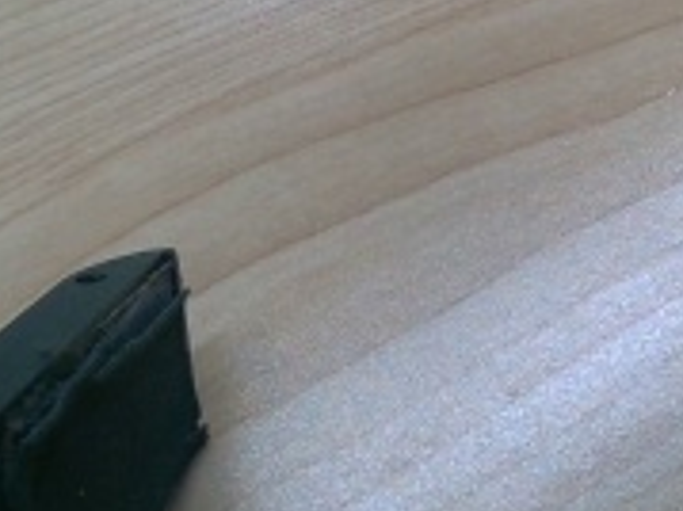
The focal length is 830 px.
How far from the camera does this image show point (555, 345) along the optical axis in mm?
103

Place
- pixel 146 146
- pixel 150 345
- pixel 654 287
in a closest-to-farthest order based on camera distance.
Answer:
pixel 150 345 < pixel 654 287 < pixel 146 146

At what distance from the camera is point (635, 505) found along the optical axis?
9.2cm

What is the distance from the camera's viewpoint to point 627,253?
108 millimetres

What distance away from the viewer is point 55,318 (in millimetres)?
79

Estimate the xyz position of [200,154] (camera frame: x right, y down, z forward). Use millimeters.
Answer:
(-19, -14, 124)

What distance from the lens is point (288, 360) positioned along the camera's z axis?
107mm

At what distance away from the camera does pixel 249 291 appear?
112mm

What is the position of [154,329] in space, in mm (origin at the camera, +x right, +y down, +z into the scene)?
(-18, 7, 85)

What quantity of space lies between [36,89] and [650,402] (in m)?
0.10

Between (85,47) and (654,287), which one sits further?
(85,47)

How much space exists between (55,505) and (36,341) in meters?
0.01

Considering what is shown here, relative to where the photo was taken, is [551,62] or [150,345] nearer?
[150,345]

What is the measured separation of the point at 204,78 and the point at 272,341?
45 millimetres

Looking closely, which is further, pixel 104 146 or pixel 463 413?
pixel 104 146

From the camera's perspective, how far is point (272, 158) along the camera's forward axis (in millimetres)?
122

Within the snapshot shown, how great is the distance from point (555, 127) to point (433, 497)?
5.7 centimetres

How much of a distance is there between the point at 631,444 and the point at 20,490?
0.07 metres

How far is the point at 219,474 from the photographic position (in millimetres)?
101

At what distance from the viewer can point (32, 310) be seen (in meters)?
0.08

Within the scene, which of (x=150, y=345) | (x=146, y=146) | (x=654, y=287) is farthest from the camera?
(x=146, y=146)

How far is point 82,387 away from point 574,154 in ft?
0.24

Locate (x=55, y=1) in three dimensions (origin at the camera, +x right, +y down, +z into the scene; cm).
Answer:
(-4.4, -3.9, 14.1)
